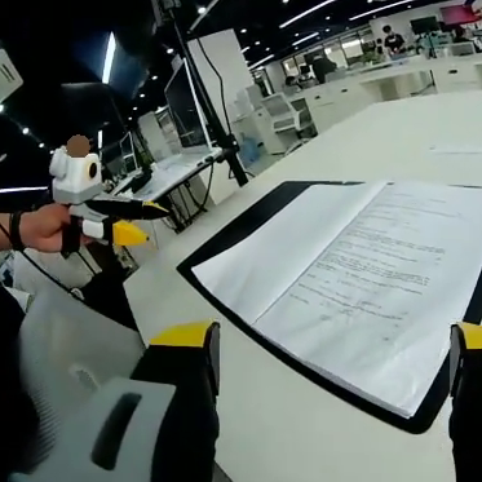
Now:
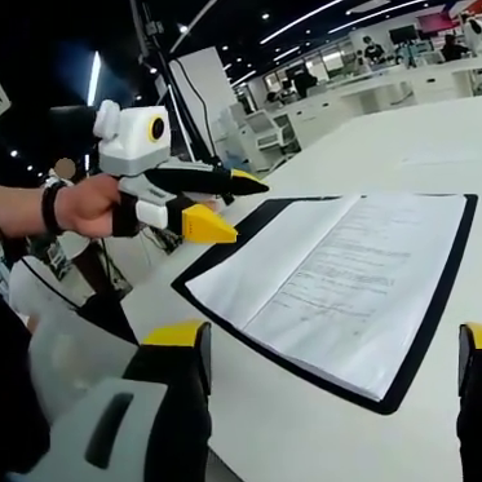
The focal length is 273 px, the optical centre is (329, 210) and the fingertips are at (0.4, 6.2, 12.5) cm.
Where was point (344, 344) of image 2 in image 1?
[372, 351]
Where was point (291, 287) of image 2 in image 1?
[310, 280]
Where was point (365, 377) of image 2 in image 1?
[396, 392]
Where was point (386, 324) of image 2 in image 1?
[421, 329]
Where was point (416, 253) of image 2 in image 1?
[451, 249]
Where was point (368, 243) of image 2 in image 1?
[398, 235]
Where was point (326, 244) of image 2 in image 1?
[349, 233]
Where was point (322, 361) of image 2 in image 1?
[347, 370]
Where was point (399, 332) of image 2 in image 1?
[436, 339]
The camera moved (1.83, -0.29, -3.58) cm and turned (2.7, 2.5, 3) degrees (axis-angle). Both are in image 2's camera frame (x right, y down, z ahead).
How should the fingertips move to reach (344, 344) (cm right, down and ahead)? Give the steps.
In image 1: (372, 351)
Lens distortion: too large to triangulate
Depth ≈ 22.7 cm
Right of the camera ≈ 1.3 cm
Down from the camera ≈ 12.2 cm
Offset = (right, down, depth) − fingertips = (1.3, 12.2, 22.7) − (0.4, 6.2, 12.5) = (0.9, 6.0, 10.2) cm
Between the fingers? no
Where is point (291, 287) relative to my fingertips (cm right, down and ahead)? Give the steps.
In image 1: (310, 280)
Lens distortion: too large to triangulate
Depth ≈ 33.2 cm
Right of the camera ≈ -4.9 cm
Down from the camera ≈ 9.8 cm
Offset = (right, down, depth) − fingertips = (-4.9, 9.8, 33.2) − (0.4, 6.2, 12.5) = (-5.3, 3.6, 20.7) cm
Between the fingers? no
